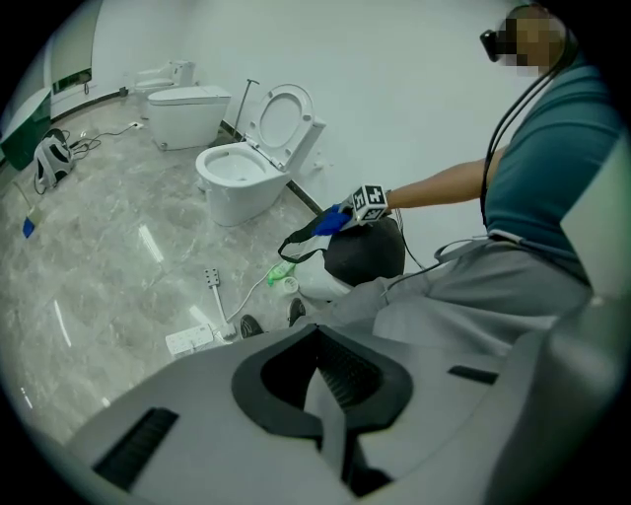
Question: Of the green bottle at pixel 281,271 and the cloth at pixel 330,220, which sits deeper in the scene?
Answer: the green bottle

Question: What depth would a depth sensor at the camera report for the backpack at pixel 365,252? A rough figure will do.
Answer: 46 centimeters

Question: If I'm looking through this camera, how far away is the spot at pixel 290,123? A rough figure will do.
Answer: 61 centimeters

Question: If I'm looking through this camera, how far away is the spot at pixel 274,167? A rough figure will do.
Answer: 78 centimeters

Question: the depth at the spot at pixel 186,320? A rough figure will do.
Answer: 56 centimeters

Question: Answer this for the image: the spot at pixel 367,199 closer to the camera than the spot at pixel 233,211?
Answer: yes

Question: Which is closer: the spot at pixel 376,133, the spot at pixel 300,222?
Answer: the spot at pixel 376,133

